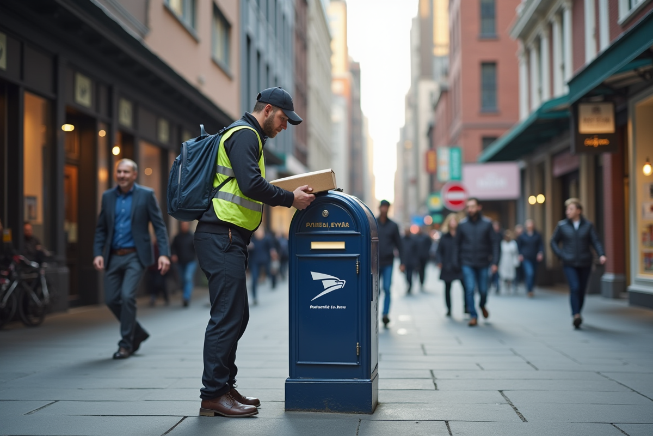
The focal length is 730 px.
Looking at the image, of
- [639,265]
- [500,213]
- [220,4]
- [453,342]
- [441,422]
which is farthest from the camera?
[500,213]

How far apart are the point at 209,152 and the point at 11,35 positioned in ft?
23.5

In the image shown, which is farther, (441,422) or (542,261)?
(542,261)

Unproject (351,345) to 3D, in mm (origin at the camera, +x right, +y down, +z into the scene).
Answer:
(174, 875, 5047)

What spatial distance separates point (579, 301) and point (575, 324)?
355 millimetres

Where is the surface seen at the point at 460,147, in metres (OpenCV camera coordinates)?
(7.36, -3.85, 40.38)

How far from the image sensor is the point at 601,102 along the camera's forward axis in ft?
47.1

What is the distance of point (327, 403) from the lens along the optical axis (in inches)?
199

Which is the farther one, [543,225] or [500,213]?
[500,213]

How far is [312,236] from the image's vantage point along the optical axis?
5137mm

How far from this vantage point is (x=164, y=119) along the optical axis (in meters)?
18.3

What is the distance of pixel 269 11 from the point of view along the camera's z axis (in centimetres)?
3388

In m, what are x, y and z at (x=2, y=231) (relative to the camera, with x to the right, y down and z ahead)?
(-4.64, 0.20, 10.52)

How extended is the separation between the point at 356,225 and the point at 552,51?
20.0 m

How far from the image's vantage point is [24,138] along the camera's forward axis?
11.3 metres

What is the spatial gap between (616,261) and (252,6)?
18.5 metres

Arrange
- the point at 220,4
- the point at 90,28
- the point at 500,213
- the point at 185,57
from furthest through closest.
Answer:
1. the point at 500,213
2. the point at 220,4
3. the point at 185,57
4. the point at 90,28

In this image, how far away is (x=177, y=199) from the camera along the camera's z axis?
4914 millimetres

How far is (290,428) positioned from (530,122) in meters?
15.4

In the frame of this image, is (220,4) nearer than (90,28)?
No

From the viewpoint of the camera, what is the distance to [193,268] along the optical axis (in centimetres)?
1506

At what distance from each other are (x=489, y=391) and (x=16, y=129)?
8270 millimetres

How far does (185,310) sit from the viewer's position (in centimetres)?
1360
